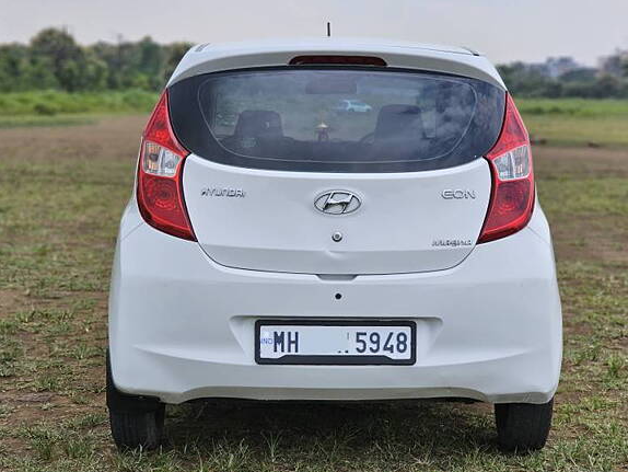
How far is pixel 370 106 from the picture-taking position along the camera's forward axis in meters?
4.36

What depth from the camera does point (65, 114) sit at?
57701 mm

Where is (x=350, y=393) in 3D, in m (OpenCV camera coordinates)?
(0.12, 0.53, 4.22)

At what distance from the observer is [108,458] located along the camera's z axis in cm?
457

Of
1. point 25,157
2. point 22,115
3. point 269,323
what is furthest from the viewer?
point 22,115

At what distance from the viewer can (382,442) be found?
4.83 metres

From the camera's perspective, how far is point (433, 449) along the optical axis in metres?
4.75

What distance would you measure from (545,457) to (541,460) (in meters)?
0.06

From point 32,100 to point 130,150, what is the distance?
34870mm

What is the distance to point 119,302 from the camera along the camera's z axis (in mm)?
4281

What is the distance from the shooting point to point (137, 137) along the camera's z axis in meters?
32.7

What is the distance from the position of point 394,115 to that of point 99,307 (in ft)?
12.9

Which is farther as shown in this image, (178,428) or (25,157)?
(25,157)

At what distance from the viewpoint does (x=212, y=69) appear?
14.5ft

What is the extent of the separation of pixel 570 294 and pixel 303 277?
4881 mm

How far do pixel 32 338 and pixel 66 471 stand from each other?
2.56 meters

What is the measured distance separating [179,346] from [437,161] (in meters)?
1.08

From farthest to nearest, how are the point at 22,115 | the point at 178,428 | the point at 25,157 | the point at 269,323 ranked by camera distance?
the point at 22,115, the point at 25,157, the point at 178,428, the point at 269,323

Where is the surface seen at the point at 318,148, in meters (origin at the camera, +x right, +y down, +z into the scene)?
(0.02, -0.30, 4.28)

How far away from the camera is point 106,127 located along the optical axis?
39958 mm

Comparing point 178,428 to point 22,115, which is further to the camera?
point 22,115

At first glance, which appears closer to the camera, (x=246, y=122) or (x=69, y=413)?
(x=246, y=122)

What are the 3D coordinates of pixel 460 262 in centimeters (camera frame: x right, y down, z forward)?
(49, 9, 422)
